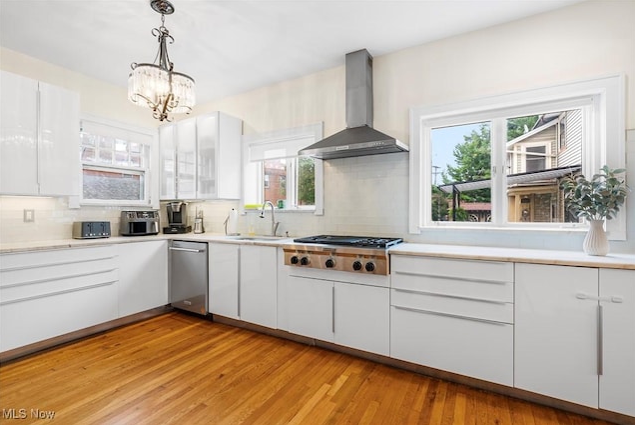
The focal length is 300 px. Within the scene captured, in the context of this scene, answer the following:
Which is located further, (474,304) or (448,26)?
(448,26)

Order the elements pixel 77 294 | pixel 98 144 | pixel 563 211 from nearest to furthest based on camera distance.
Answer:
pixel 563 211, pixel 77 294, pixel 98 144

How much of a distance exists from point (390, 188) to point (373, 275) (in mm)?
905

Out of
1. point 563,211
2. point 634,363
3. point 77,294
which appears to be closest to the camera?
point 634,363

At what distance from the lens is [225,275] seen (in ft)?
10.1

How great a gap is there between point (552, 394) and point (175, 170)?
13.8ft

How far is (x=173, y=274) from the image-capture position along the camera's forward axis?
3468mm

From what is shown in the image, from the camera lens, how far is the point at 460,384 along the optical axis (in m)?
2.07

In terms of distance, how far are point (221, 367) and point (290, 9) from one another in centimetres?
274

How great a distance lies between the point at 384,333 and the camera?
2264mm

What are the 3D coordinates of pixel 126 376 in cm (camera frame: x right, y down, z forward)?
(-137, 117, 215)

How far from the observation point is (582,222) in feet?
7.23

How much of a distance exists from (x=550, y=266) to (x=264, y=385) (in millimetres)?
1976

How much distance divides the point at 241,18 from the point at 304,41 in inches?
22.4

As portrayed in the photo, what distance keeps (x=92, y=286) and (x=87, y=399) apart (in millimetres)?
1230

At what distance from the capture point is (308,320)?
2596 millimetres

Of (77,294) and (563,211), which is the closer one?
(563,211)

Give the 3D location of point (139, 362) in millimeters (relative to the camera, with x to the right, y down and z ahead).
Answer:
(-1401, 1178, 2356)

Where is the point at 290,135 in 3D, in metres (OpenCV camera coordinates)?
(-0.31, -0.87, 3.39)

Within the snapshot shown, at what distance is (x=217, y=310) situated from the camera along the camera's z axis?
10.3ft

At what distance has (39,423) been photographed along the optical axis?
1.66 m

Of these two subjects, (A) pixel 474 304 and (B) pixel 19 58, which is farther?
(B) pixel 19 58

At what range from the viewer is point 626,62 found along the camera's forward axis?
2017 mm
